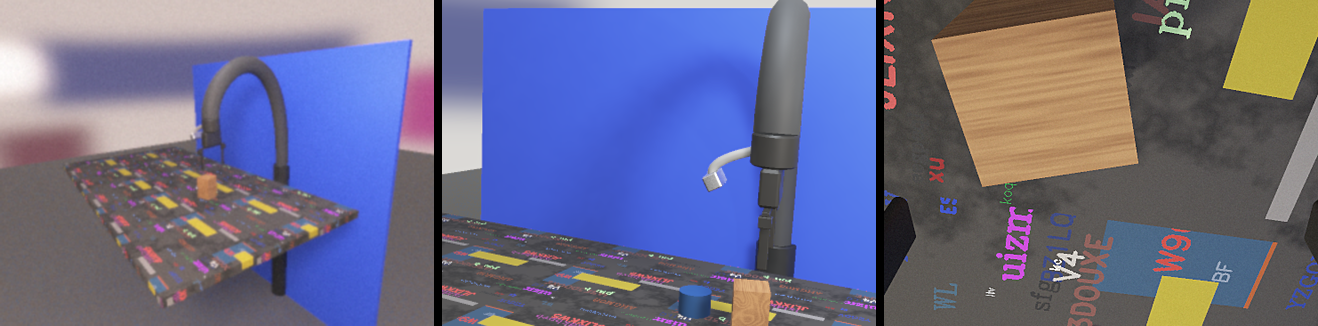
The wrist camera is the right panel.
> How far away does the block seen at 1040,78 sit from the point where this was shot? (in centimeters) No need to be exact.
The camera is 14 cm from the block seen at 1040,78.
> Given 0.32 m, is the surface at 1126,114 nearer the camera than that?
Yes.
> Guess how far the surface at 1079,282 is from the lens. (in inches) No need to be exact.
It's about 12 in away.
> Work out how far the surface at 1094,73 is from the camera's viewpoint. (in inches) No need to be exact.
It's about 6 in away.
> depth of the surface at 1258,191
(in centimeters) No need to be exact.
I'd say 26 cm.
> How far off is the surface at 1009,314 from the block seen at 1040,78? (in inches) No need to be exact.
Estimated: 8 in.
